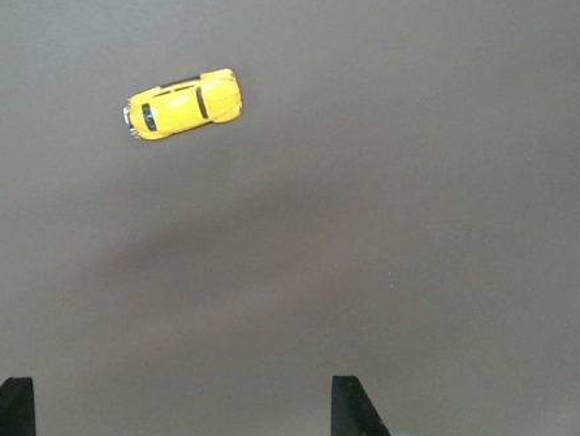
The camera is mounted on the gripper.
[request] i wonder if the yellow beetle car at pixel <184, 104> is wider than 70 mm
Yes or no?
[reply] No
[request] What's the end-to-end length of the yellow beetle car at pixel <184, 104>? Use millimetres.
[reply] I make the yellow beetle car at pixel <184, 104> about 111 mm.
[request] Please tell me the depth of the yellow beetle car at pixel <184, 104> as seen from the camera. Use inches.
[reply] Roughly 17.9 in from the viewpoint.
